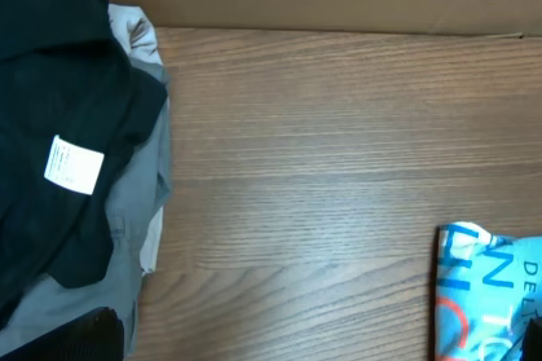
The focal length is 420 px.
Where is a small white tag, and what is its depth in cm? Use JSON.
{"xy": [74, 162], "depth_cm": 24.6}
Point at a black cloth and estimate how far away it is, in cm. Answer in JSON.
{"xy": [26, 78], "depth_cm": 25.3}
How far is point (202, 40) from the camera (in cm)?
44.5
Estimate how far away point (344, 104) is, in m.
0.460
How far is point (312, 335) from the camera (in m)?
0.405
